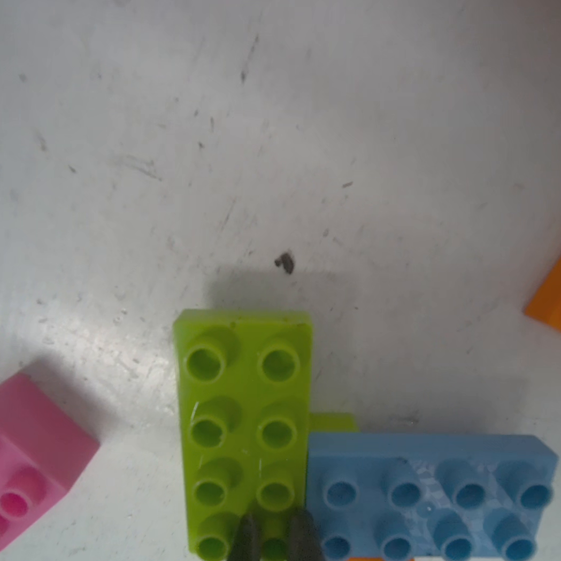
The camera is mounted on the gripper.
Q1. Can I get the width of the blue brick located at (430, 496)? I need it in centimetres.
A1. 3.1 centimeters

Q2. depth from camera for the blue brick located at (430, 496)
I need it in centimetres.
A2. 8.9 centimeters

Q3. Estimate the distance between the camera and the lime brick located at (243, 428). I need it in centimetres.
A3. 8.2 centimeters

